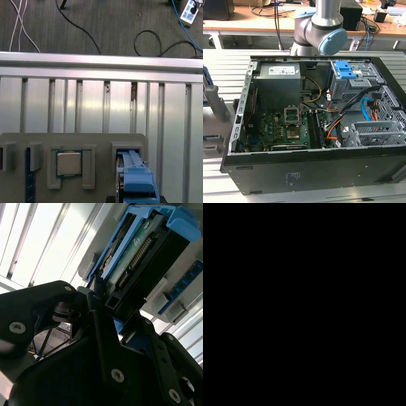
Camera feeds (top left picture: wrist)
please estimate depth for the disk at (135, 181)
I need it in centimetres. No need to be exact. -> 12 cm
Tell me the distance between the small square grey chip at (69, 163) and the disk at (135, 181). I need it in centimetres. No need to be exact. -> 17 cm
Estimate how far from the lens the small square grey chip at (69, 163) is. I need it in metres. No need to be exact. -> 0.28 m
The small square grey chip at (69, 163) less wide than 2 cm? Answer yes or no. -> no
